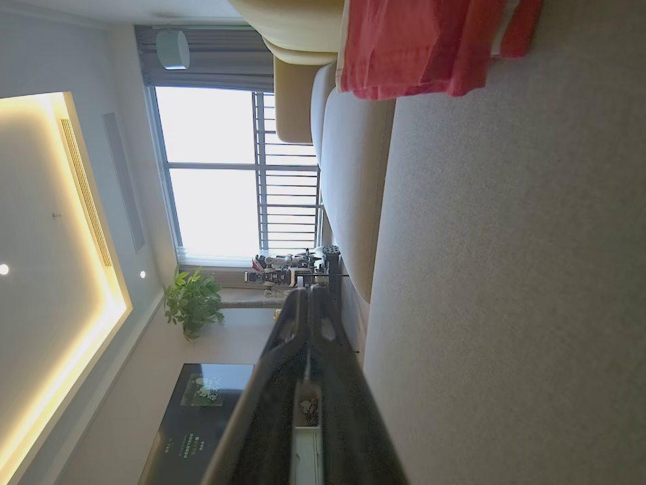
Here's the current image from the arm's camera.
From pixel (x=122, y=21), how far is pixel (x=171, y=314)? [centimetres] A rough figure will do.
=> 304 centimetres
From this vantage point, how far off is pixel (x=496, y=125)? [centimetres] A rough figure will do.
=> 20 centimetres
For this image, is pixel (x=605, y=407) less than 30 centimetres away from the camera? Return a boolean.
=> true
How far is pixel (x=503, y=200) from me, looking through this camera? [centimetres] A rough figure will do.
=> 19 centimetres
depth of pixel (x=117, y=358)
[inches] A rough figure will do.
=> 132 inches
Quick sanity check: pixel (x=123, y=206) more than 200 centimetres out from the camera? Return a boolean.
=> true
